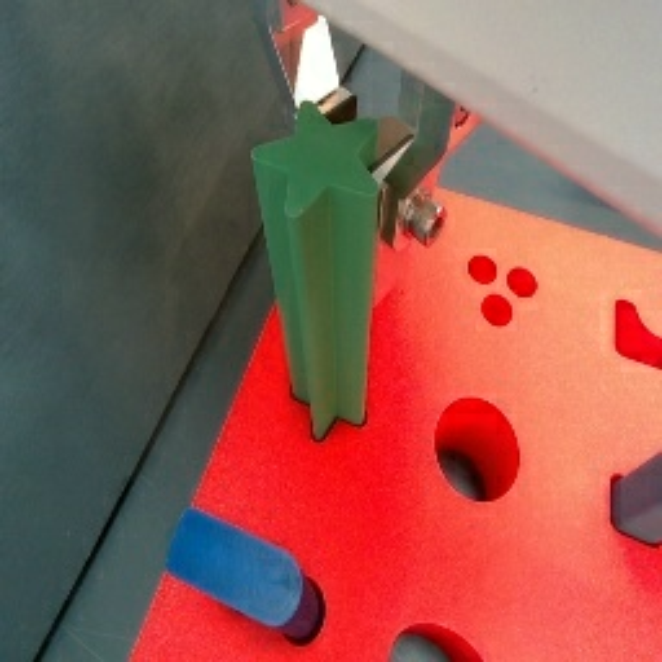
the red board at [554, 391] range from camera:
18.3 cm
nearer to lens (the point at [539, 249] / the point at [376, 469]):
The point at [376, 469]
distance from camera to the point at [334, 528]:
16.4 cm
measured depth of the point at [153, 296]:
23.9 cm
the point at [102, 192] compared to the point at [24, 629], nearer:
The point at [24, 629]
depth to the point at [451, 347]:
19.5 cm
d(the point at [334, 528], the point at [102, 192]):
18.4 cm
